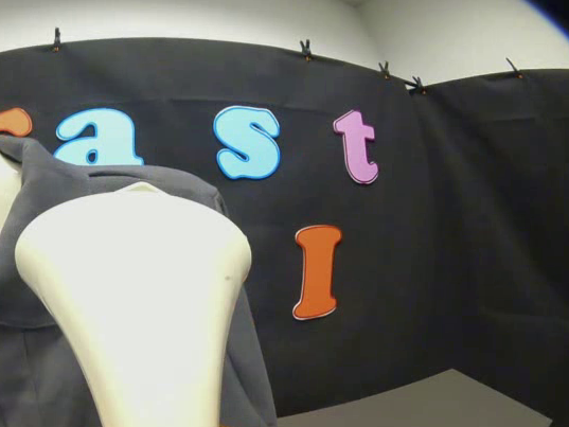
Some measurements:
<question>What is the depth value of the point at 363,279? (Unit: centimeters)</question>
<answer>120</answer>
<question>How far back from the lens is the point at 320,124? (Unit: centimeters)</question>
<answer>115</answer>
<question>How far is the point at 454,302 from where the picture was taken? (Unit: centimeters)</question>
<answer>137</answer>
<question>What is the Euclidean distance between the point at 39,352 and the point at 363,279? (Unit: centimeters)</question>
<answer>113</answer>
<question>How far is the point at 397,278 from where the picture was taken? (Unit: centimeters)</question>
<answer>128</answer>
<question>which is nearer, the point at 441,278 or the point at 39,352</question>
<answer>point at 39,352</answer>
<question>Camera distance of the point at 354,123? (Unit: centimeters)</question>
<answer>123</answer>
